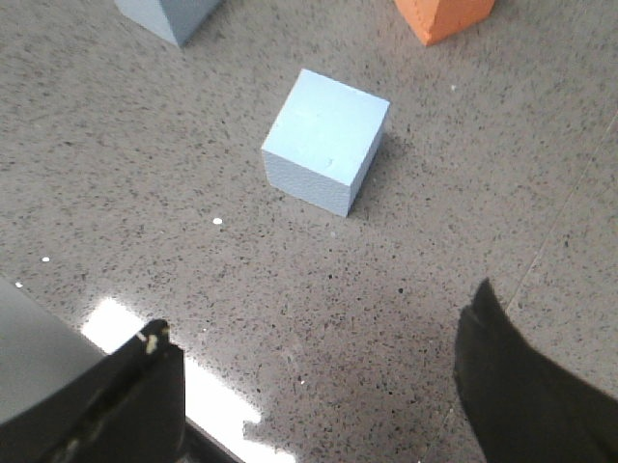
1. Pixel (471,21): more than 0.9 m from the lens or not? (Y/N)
N
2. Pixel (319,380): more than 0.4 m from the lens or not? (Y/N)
N
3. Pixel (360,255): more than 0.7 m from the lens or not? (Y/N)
N
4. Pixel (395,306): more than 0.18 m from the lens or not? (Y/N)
Y
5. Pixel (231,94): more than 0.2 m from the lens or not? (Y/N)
Y
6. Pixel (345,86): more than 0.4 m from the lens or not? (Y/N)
N
